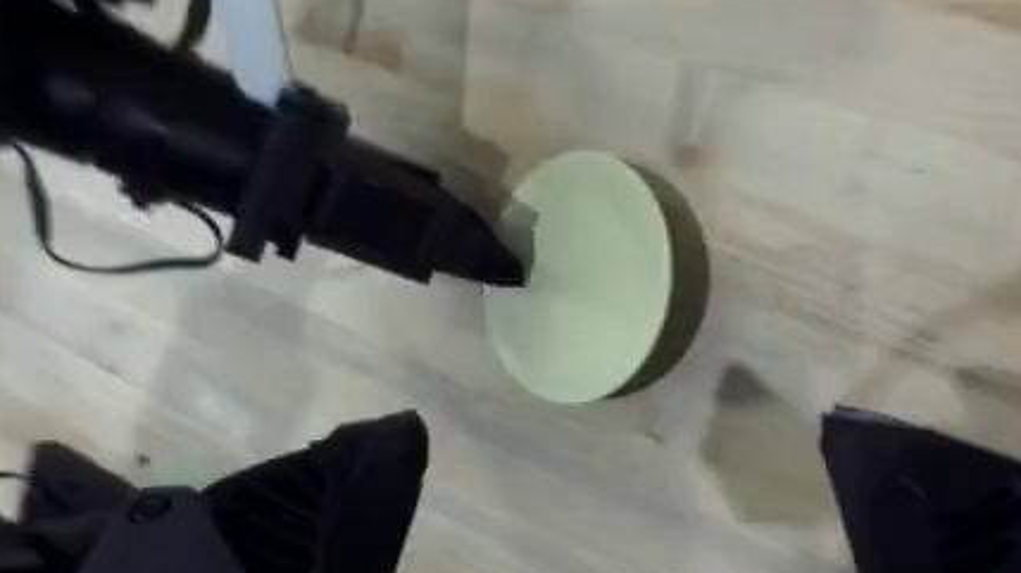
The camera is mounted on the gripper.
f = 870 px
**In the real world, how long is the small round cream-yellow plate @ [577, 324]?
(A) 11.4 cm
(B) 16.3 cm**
A

